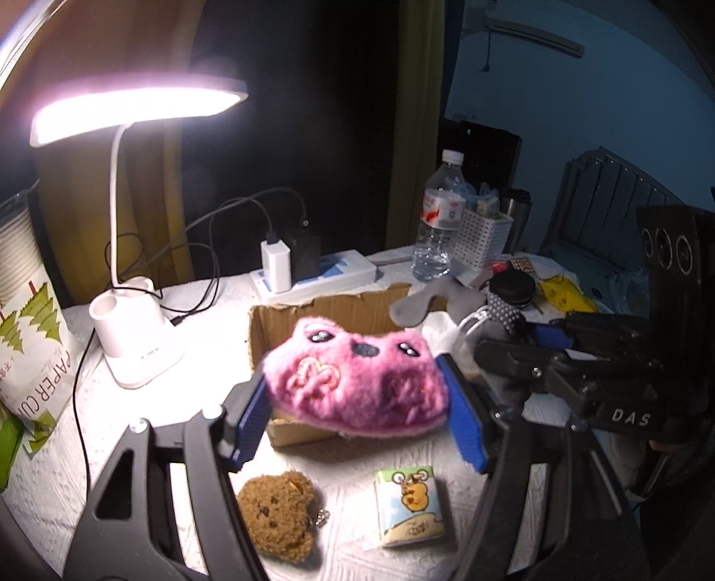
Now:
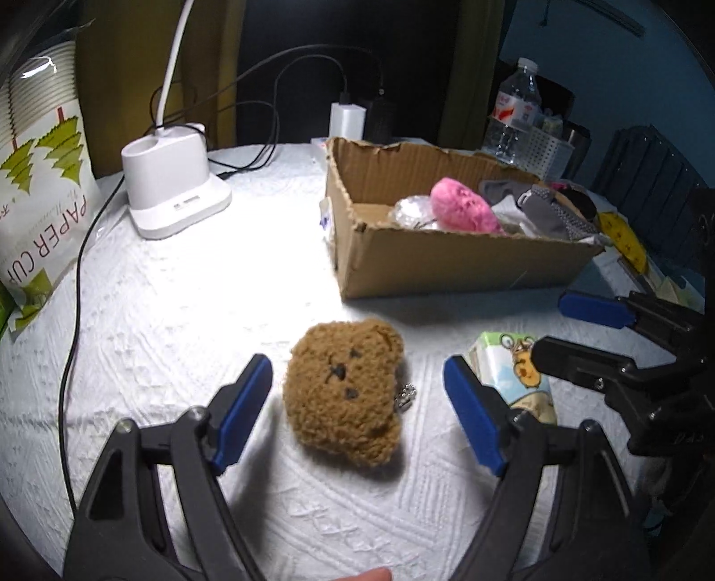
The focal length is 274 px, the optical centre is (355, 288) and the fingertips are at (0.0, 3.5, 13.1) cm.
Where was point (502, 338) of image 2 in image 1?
[394, 476]
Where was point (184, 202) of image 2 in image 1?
[148, 354]
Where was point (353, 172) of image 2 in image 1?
[277, 329]
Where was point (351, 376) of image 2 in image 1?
[272, 514]
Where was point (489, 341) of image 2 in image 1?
[383, 478]
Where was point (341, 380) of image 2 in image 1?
[266, 516]
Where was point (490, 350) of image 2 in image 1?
[383, 485]
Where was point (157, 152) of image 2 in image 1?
[118, 313]
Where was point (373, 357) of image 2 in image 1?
[286, 501]
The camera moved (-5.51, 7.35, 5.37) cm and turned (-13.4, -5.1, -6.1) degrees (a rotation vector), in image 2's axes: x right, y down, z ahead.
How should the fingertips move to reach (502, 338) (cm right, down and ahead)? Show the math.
Same point in image 1: (394, 476)
Lens distortion: too large to triangulate
Depth: about 14.6 cm
Right of the camera: about 8.9 cm
Down from the camera: about 3.0 cm
Offset = (right, down, depth) - fingertips = (8.9, 3.0, 14.6) - (0.0, 3.5, 13.1) = (8.9, -0.5, 1.5) cm
Between the fingers? no
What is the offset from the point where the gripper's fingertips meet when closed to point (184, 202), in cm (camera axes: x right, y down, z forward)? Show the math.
Same point in image 1: (148, 354)
Lens distortion: too large to triangulate
Depth: about 21.6 cm
Right of the camera: about -16.3 cm
Down from the camera: about -8.3 cm
Offset = (right, down, depth) - fingertips = (-16.3, -8.3, 21.6) - (0.0, 3.5, 13.1) = (-16.3, -11.8, 8.5) cm
Between the fingers? no
